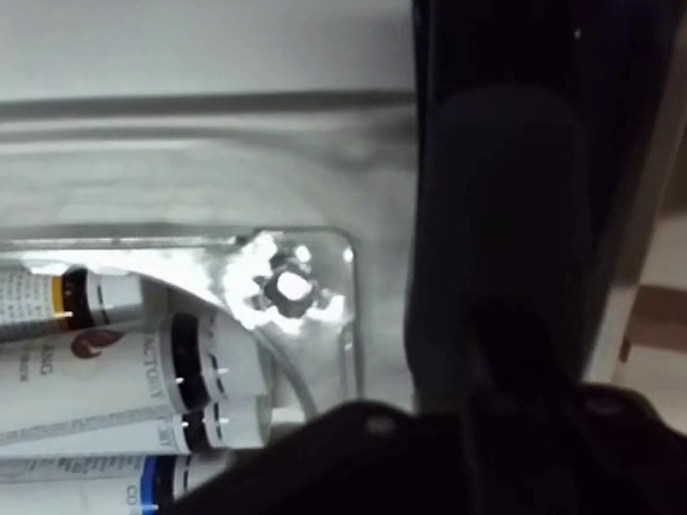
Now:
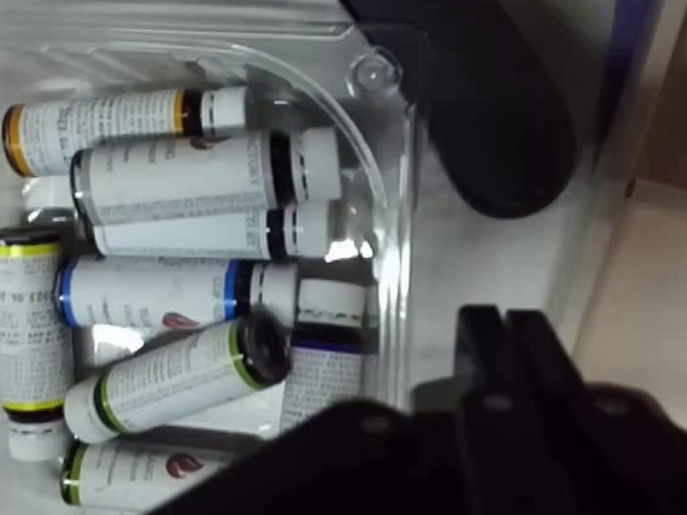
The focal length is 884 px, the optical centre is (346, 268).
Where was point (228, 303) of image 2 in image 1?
[147, 508]
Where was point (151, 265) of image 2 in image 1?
[50, 473]
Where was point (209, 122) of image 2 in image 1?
[98, 303]
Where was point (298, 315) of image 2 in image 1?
hidden
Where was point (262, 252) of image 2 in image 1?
[180, 449]
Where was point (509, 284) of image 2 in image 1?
hidden
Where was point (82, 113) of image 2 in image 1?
out of view
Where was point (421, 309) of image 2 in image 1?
hidden
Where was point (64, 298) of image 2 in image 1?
out of view
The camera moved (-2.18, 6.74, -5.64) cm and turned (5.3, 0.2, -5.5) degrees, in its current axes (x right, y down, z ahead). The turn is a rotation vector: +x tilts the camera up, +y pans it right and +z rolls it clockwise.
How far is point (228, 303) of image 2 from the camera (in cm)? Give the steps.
Same point in image 1: (147, 508)
Lens distortion: small
Corrected for the turn = (147, 508) rotated by (-5.3, -0.2, 5.5) degrees = (111, 577)
Parallax in y = 577 - 303 = 274 px
Pixels from centre = 577 - 268 = 309 px
Depth = (focal length * move down - pixels from centre * move ahead) / parallax = (884 * 6.74 - 309 * (-5.64)) / 274 = (5958.16 - (-1742.76)) / 274 = 7700.92 / 274 = 28.1 cm
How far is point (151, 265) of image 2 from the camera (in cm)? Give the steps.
Same point in image 1: (50, 473)
Lens distortion: small
Corrected for the turn = (50, 473) rotated by (-5.3, -0.2, 5.5) degrees = (16, 531)
Parallax in y = 531 - 265 = 266 px
Pixels from centre = 531 - 268 = 263 px
Depth = (focal length * move down - pixels from centre * move ahead) / parallax = (884 * 6.74 - 263 * (-5.64)) / 266 = (5958.16 - (-1483.32)) / 266 = 7441.48 / 266 = 28.0 cm
